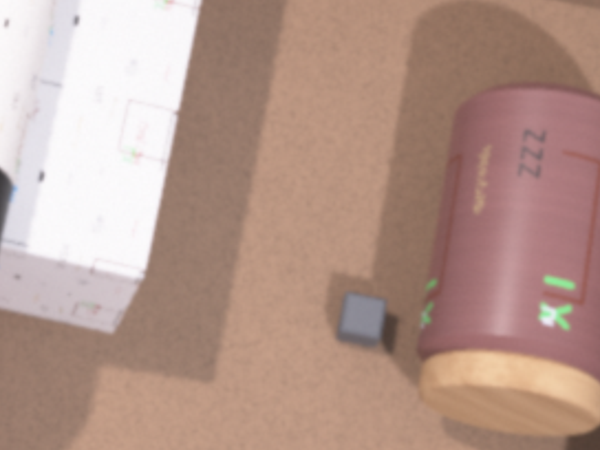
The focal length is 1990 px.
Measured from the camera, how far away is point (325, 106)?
0.92 m

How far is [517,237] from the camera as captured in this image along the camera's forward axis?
823 mm

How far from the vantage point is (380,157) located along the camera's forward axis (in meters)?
0.92

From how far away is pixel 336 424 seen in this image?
87.6 cm

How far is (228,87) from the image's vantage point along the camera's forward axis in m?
0.92
